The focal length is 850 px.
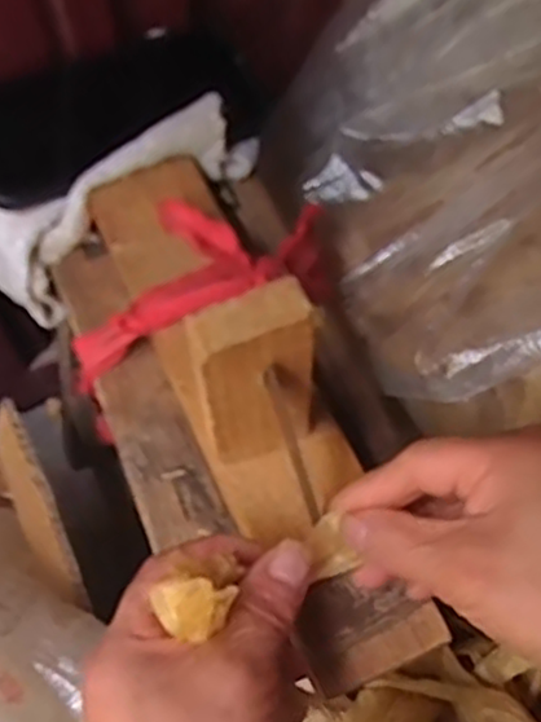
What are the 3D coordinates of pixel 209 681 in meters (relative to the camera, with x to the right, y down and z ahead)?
(-0.019, 0.101, 0.261)

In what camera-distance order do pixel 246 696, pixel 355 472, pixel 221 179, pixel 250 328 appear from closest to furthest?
1. pixel 246 696
2. pixel 250 328
3. pixel 355 472
4. pixel 221 179

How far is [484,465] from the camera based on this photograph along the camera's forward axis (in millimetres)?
290

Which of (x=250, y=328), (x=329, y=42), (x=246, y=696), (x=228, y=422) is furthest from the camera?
(x=329, y=42)

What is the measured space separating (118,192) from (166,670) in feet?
0.864

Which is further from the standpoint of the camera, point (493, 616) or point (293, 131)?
point (293, 131)

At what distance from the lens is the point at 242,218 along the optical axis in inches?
18.59

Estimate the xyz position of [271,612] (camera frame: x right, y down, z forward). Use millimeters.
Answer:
(0, 87, 290)

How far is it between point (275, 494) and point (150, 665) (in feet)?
0.378

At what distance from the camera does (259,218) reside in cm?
47.0

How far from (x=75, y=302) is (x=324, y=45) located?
0.236 meters

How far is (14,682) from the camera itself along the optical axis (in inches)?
14.26

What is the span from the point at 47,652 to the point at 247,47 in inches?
17.08

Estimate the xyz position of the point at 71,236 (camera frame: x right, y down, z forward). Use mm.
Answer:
(-105, -66, 448)

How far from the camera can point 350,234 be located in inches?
19.93

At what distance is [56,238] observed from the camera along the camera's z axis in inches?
17.61

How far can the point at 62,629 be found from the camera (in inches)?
15.61

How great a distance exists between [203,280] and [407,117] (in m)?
0.182

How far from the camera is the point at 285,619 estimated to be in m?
0.290

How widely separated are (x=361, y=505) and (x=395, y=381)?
118 mm

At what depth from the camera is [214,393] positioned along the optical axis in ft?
1.041

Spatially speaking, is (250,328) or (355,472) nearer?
(250,328)

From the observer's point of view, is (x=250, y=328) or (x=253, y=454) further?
(x=253, y=454)
